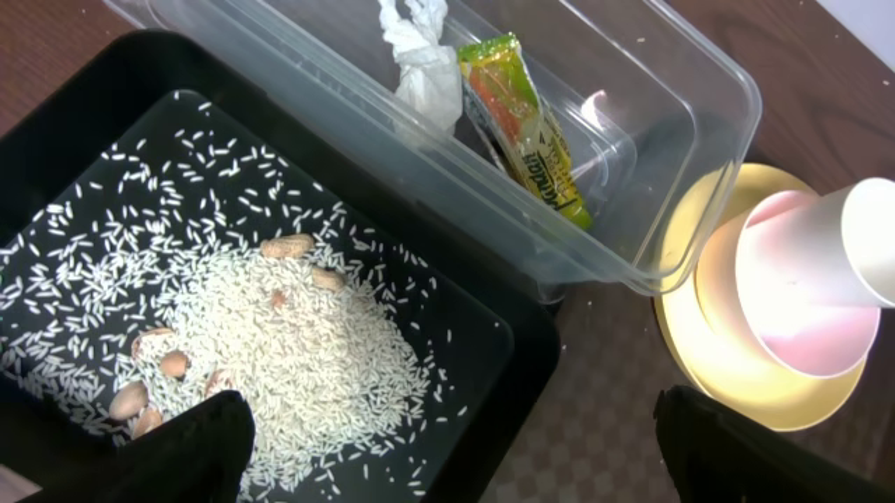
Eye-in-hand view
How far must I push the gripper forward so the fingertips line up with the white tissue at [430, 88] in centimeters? ~19.5 cm
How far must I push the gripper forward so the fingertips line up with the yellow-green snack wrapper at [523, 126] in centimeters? ~21.4 cm
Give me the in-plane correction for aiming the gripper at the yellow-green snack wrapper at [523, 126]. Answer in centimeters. right: 4.6 cm and up: 1.9 cm
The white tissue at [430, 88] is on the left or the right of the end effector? left
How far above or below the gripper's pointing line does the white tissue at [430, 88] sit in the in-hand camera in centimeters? up: 4.3 cm
